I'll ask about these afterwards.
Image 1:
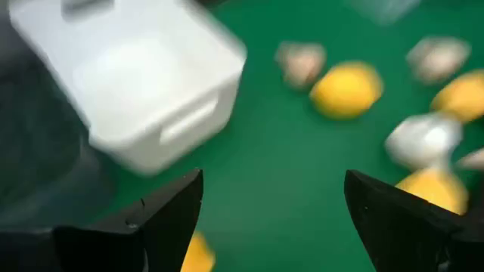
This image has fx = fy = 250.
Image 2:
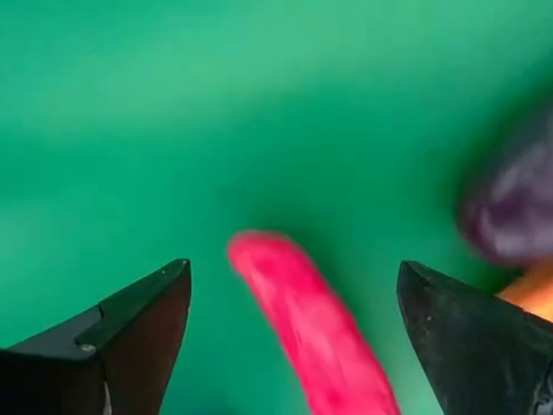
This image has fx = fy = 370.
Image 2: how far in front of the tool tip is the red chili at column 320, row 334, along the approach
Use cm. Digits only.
3.0
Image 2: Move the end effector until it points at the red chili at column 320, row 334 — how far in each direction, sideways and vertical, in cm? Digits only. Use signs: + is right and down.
(+2.0, +4.5)
